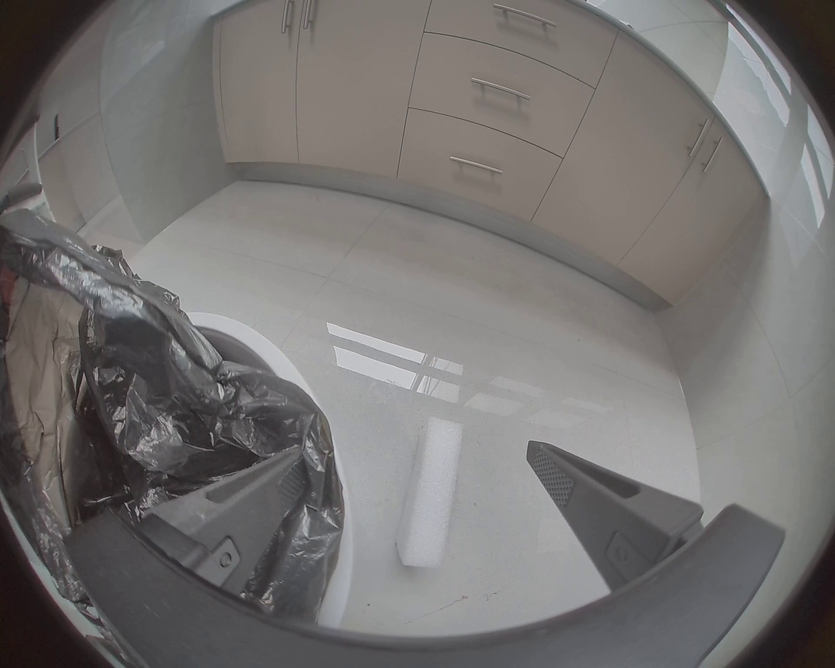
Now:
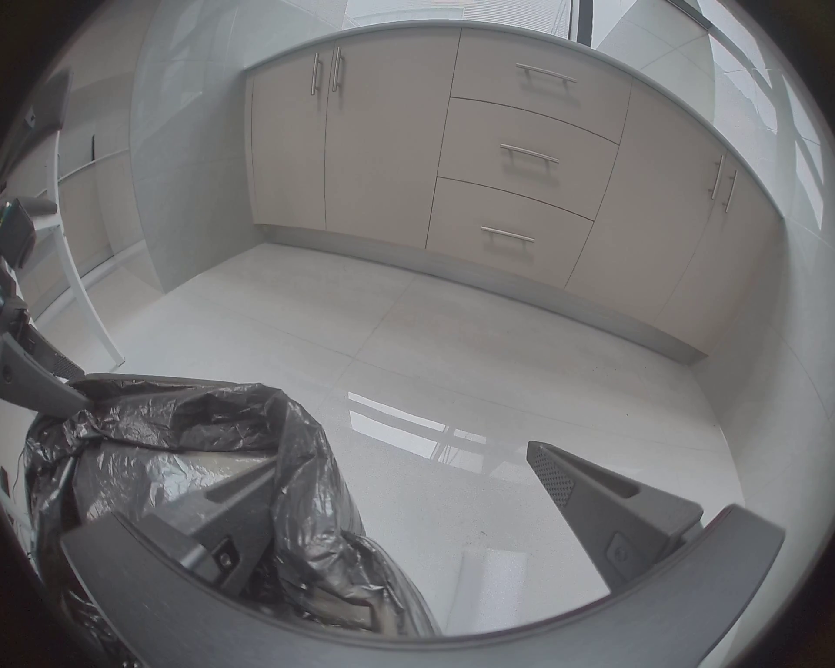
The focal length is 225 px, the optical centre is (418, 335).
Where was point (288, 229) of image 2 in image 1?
[260, 165]
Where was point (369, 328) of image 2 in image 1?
[342, 253]
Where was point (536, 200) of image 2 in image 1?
[506, 134]
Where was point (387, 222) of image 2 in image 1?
[359, 152]
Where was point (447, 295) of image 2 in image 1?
[418, 222]
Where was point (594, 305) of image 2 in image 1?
[561, 240]
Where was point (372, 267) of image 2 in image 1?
[345, 197]
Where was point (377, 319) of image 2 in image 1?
[349, 244]
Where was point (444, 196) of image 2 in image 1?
[415, 127]
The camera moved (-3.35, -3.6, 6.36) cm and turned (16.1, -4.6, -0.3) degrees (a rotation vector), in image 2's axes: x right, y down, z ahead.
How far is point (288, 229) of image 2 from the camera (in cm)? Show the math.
Same point in image 1: (260, 165)
Lens distortion: too large to triangulate
Depth by eye ~ 81.2 cm
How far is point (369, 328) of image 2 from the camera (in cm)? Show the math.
Same point in image 1: (342, 253)
Lens distortion: small
With the camera's turn undone = (342, 253) rotated by (-16.1, 4.6, 0.3) degrees = (366, 320)
Parallax in y = 320 - 328 = -8 px, too small to triangulate
Depth by eye ~ 52.7 cm
